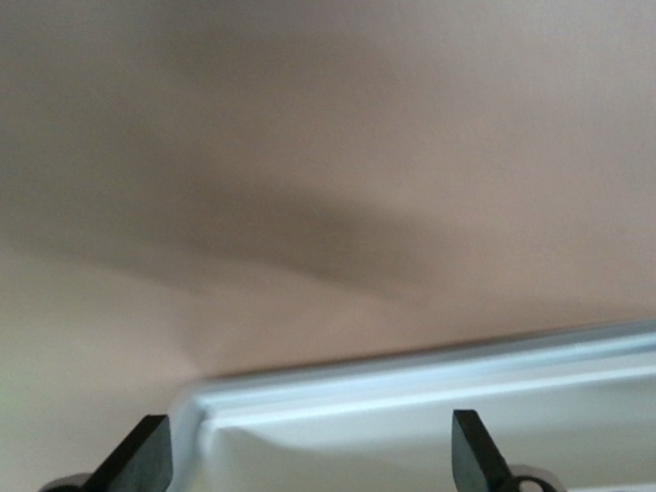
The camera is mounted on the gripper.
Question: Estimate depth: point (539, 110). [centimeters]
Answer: Close to 17.9 cm.

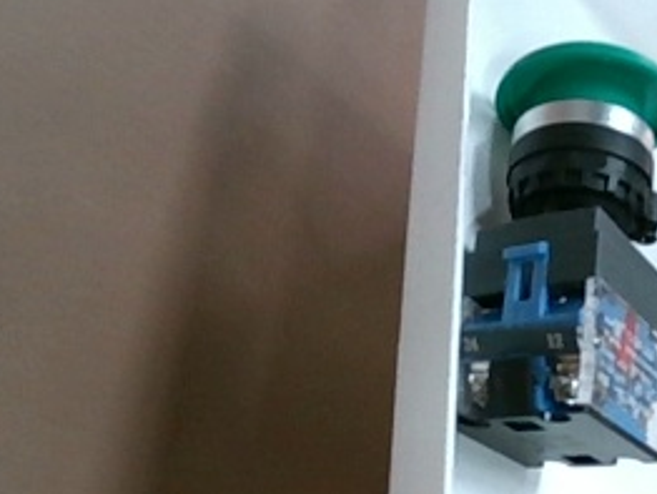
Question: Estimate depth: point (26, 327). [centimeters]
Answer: Close to 21.2 cm.

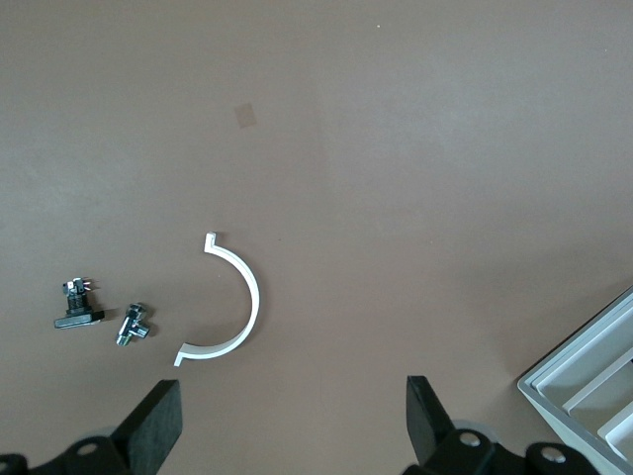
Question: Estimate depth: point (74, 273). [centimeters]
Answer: Close to 52.9 cm.

